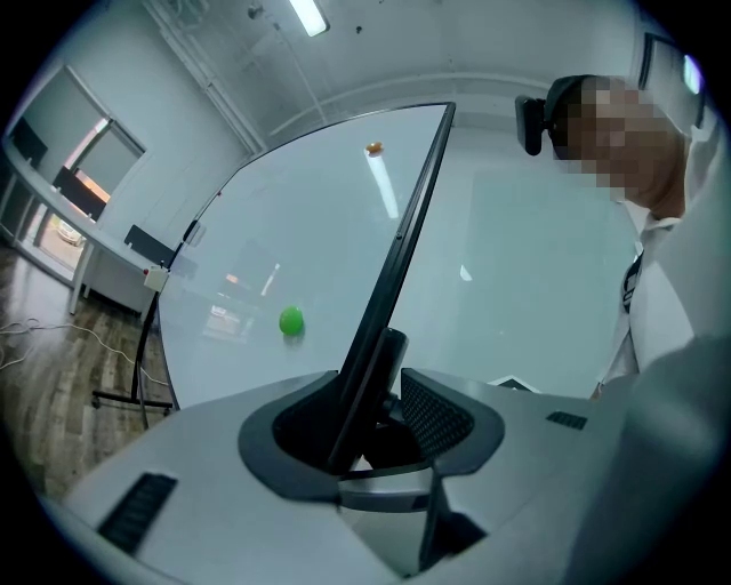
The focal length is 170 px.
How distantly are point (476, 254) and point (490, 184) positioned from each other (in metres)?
0.588

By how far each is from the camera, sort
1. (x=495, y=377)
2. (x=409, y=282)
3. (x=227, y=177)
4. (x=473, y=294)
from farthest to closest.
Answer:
(x=227, y=177) → (x=409, y=282) → (x=473, y=294) → (x=495, y=377)

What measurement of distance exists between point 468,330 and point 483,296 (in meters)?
0.164

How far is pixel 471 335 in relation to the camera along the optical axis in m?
0.620

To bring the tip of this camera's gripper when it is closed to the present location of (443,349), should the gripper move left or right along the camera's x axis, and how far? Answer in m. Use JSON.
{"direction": "right", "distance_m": 0.303}

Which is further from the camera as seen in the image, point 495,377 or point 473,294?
point 473,294

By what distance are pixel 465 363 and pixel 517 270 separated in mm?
485

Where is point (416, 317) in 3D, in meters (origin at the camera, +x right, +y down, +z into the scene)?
(0.218, 0.123, 0.731)

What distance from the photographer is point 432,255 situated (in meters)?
0.819

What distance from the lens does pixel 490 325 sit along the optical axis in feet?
1.980

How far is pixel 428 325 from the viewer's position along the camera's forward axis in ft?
2.290

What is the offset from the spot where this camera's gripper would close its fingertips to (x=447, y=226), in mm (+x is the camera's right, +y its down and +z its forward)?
(428, -390, 741)

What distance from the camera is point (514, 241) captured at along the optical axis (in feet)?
2.229

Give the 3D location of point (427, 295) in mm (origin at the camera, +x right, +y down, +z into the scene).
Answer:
(276, 29, 750)

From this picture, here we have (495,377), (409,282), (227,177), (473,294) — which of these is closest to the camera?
(495,377)

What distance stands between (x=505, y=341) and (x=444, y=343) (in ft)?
0.816

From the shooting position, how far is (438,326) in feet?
2.239

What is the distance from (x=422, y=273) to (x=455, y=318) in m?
0.259

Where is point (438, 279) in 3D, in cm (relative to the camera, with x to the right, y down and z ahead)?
(33.0, -4.5, 76.0)

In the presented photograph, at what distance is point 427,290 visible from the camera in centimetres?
75.8

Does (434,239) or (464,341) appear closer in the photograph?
(464,341)

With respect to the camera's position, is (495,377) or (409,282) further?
(409,282)

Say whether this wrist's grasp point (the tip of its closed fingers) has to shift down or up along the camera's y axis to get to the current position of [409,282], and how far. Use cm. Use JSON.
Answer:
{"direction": "up", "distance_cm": 8.3}

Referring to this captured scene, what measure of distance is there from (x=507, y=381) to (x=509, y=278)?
432 millimetres

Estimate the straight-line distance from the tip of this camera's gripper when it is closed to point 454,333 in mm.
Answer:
654

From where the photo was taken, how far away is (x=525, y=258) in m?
0.631

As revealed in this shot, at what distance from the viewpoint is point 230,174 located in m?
1.887
